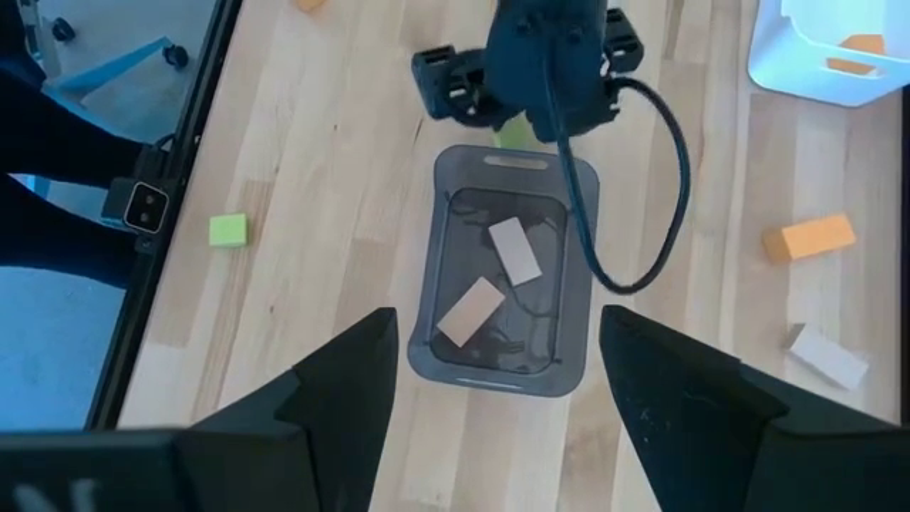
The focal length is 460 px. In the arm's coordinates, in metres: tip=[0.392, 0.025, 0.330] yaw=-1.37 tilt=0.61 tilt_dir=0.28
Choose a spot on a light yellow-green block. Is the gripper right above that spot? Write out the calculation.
Light yellow-green block: at (225, 225)
Where the gripper would land: (482, 362)
Gap right in the image ~ -0.254 m
Gap up in the image ~ 0.132 m
Image right, in the arm's axes = (cos(yaw), sin(yaw)) = (cos(-1.37), sin(-1.37)) = (0.199, -0.980)
Image up, in the arm's axes = (-sin(yaw), cos(yaw)) = (0.980, 0.199)
Move = gap right * image right + gap up * image up = -0.254 * (0.199, -0.980) + 0.132 * (0.980, 0.199) = (0.079, 0.275) m
Goal = tip + move = (0.392, 0.025) + (0.079, 0.275) = (0.471, 0.300) m
Length of the move = sqrt(0.079**2 + 0.275**2) = 0.286 m
Lined up (within 0.02 m)? 0.286 >= 0.02, so no
